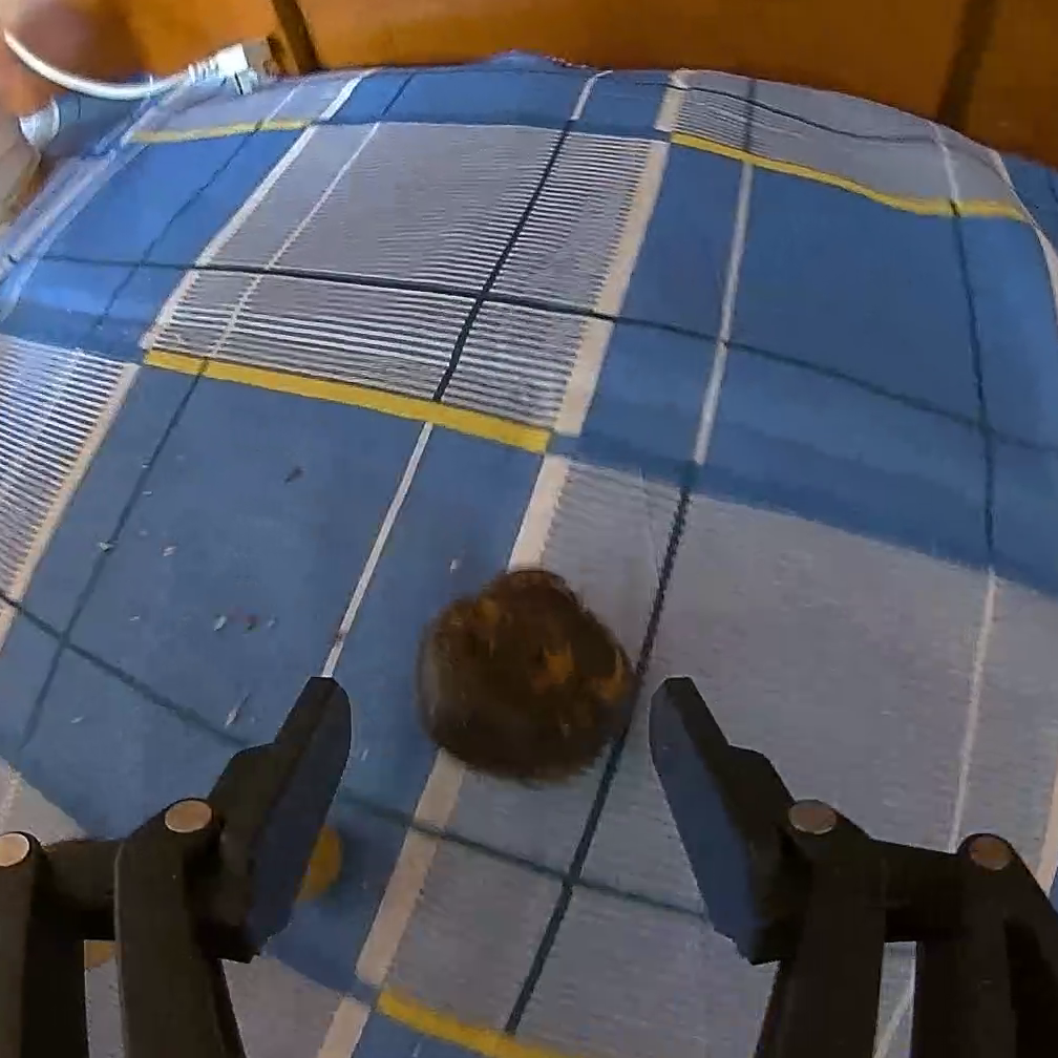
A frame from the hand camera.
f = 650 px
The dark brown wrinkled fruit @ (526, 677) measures five centimetres across.
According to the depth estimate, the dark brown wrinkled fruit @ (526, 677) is thirteen centimetres from the camera.
